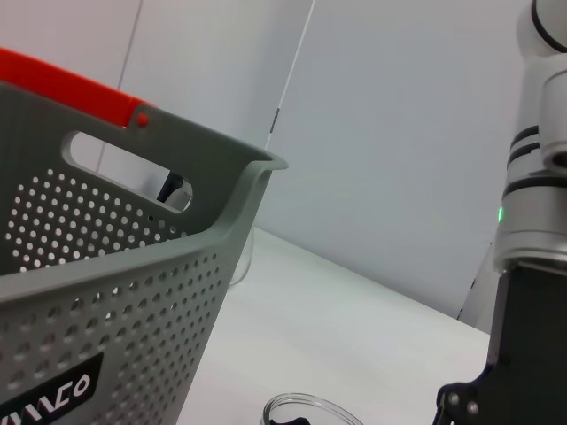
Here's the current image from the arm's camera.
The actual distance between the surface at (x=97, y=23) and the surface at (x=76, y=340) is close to 40.9cm.
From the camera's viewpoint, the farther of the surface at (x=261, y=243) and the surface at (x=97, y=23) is the surface at (x=261, y=243).
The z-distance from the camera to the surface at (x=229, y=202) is 27.0cm.
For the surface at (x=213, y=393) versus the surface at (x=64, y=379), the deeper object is the surface at (x=213, y=393).
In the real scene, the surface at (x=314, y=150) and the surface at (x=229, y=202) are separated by 63.9cm, point to point.
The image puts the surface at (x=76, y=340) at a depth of 19.2cm.
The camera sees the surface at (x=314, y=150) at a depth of 89.4cm.
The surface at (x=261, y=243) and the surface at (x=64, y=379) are 64.8cm apart.
